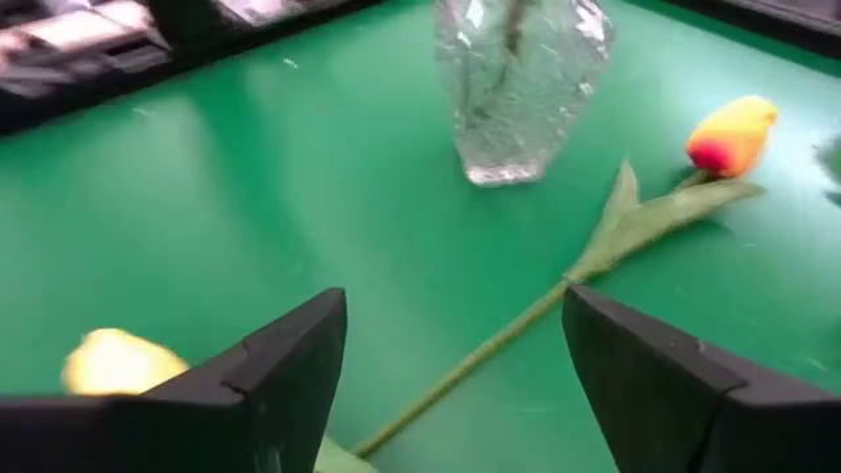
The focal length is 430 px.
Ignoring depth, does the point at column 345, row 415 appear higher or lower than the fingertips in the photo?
lower
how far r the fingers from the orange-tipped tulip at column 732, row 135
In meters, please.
roughly 0.197 m
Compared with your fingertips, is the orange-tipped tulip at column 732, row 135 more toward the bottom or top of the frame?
top
